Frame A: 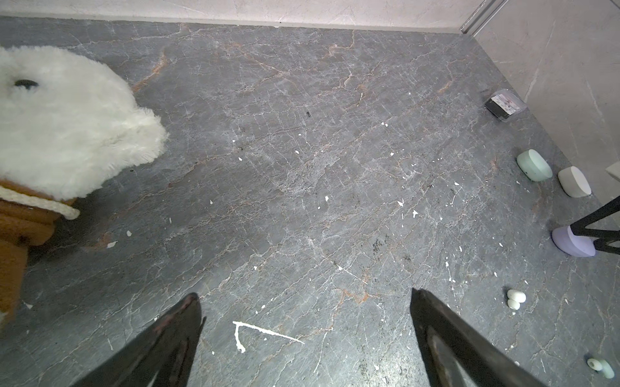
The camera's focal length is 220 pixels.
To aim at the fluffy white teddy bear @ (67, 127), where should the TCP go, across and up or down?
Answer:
That's 16.2 centimeters left and 5.3 centimeters up.
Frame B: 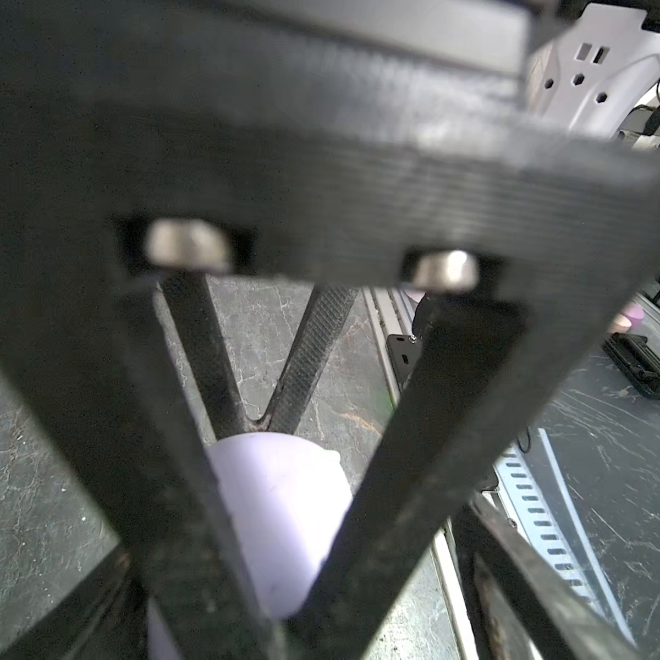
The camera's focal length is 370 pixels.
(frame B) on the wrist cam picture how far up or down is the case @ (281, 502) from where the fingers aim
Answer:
About 1.7 centimeters up.
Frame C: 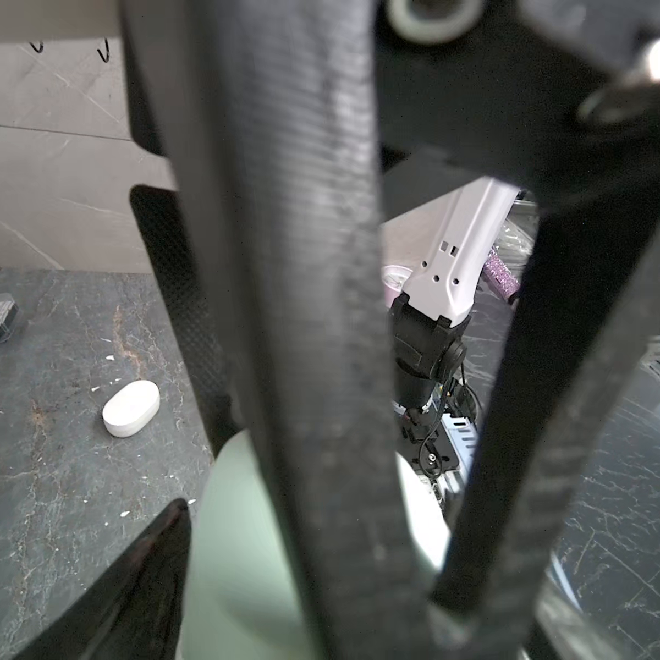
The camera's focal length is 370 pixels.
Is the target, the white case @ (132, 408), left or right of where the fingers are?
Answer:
Easy: left.
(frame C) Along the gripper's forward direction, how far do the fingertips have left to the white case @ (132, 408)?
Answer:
24.6 centimeters from the fingertips.
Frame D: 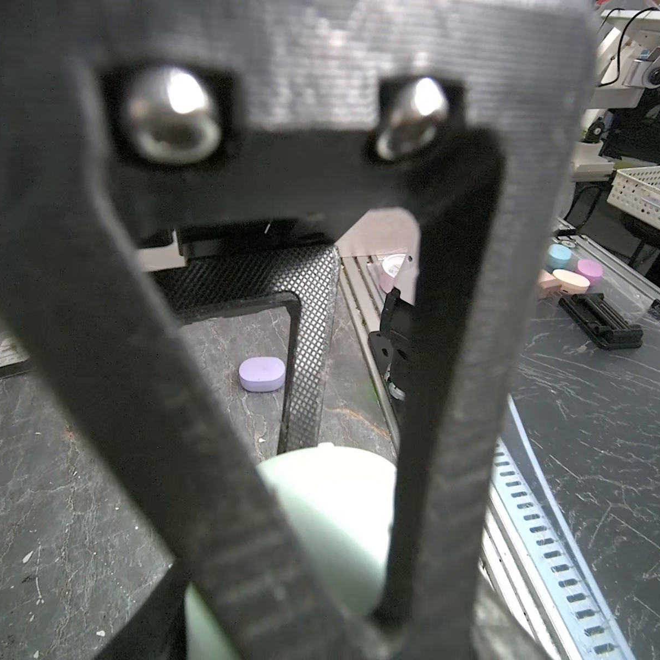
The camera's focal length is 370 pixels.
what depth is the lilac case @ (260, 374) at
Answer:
Somewhere near 47.6 centimeters.
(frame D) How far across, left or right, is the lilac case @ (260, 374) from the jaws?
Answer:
7.5 centimeters left, roughly.
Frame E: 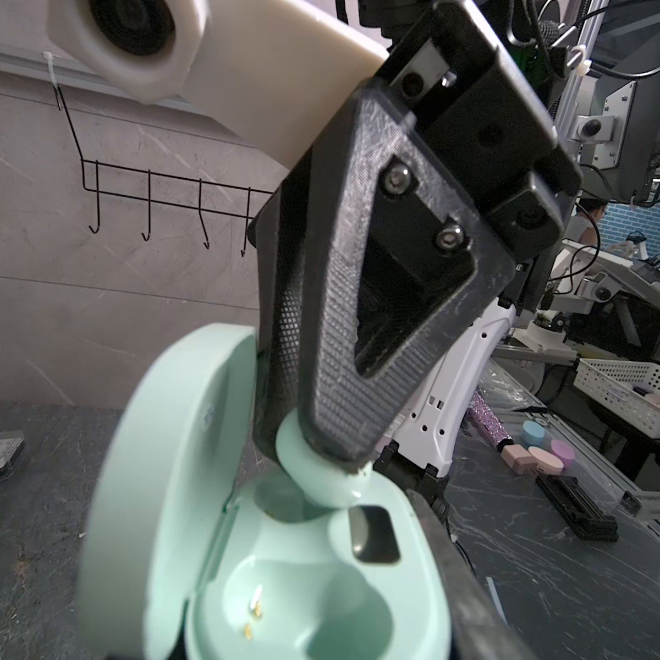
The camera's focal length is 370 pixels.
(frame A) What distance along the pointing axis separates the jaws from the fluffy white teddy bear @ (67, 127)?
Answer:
Roughly 8.7 centimeters ahead of the tips.
